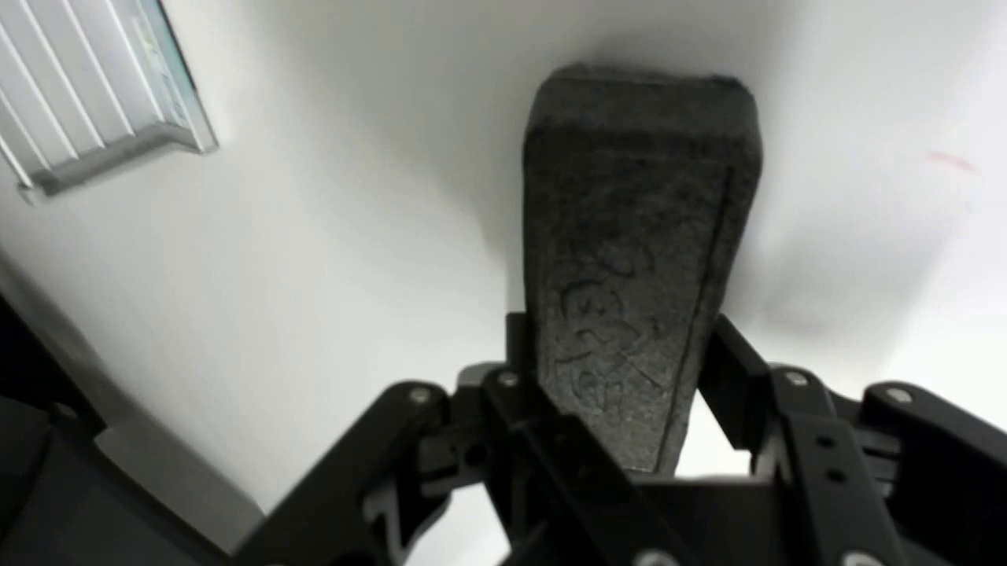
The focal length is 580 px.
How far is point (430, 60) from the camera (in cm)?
18.2
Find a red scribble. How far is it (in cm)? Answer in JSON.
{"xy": [946, 158], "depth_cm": 12.3}
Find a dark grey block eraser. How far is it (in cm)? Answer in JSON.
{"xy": [641, 140], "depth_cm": 12.1}
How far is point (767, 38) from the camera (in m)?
0.13
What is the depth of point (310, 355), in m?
0.38
